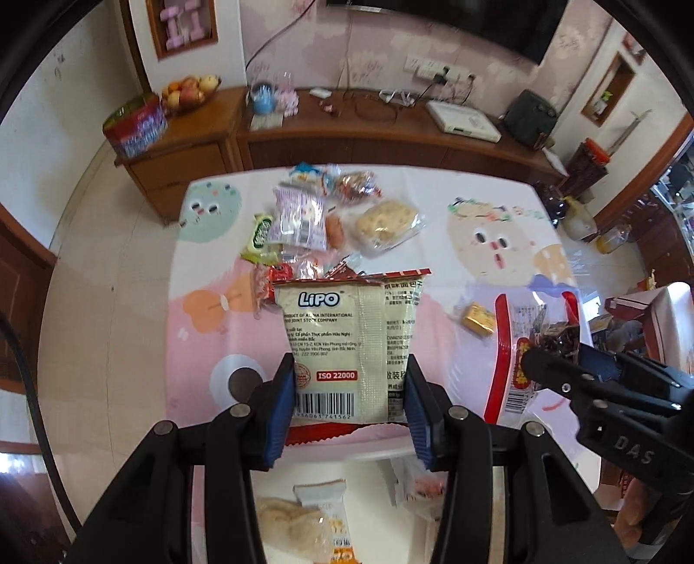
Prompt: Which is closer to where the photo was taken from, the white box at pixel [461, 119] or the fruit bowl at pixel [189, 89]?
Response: fruit bowl

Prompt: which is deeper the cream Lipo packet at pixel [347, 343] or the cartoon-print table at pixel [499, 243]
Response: cartoon-print table

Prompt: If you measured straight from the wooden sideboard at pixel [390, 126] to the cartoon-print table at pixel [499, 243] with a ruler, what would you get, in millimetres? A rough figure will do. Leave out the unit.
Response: 813

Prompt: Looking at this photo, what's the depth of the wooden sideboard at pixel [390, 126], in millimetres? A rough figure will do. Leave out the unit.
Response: 912

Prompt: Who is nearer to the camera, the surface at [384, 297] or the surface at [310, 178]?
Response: surface at [384, 297]

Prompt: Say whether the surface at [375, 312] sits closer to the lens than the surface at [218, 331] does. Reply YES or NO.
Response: YES

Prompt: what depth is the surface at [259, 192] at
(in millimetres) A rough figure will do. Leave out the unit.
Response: 356

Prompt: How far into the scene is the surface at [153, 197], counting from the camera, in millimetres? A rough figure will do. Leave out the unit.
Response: 863

